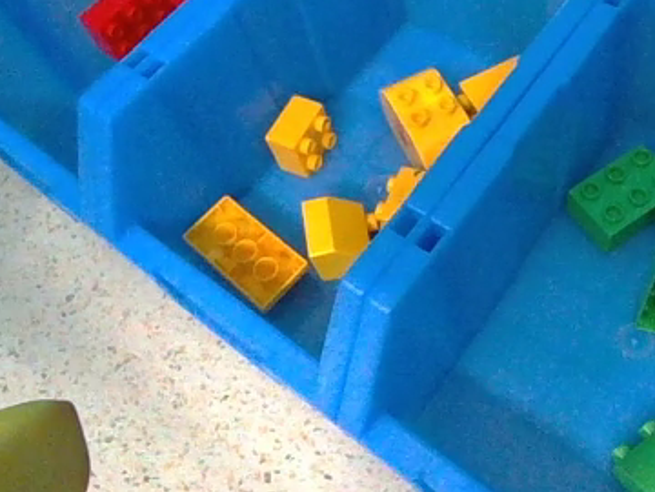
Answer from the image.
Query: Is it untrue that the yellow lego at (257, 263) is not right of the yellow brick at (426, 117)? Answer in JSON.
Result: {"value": "no"}
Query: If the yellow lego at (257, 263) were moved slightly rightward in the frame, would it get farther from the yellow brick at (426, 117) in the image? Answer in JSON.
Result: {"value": "no"}
